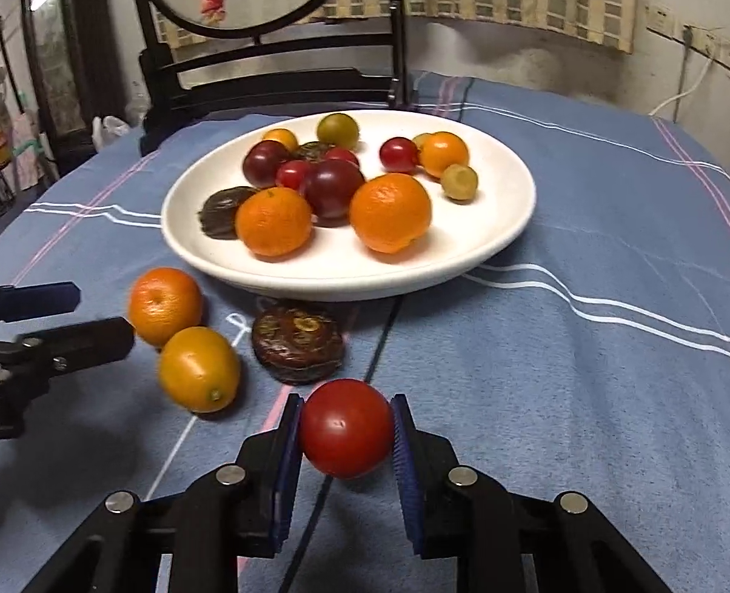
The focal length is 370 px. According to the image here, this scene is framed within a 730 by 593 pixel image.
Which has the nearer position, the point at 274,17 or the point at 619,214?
the point at 619,214

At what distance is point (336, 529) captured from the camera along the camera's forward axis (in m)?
0.12

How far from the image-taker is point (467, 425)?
0.14 meters

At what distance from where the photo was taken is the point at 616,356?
0.16m

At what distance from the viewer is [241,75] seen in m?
1.08

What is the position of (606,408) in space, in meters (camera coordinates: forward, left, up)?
(0.140, -0.112, -0.050)

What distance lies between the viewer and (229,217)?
22.1cm

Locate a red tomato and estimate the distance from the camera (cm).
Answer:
[346,427], 9.8 cm

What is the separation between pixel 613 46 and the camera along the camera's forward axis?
580 millimetres

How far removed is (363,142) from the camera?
32.6 cm

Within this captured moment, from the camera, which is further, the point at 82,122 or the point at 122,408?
the point at 82,122

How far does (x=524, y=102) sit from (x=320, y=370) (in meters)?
0.48

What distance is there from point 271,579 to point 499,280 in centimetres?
18.5

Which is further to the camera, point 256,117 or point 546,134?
point 256,117

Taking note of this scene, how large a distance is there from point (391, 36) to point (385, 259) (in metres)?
0.28

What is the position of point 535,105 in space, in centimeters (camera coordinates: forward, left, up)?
(43.2, -23.8, 26.6)

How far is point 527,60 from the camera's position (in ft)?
2.63

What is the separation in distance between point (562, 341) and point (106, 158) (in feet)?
1.91
